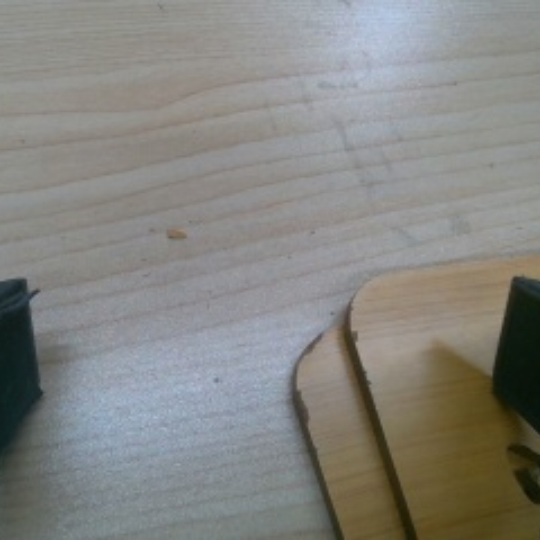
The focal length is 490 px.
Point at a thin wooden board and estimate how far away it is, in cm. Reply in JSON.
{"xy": [331, 410], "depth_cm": 9.6}
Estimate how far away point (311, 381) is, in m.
0.099
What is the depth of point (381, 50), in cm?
15.7
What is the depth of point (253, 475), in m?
0.093
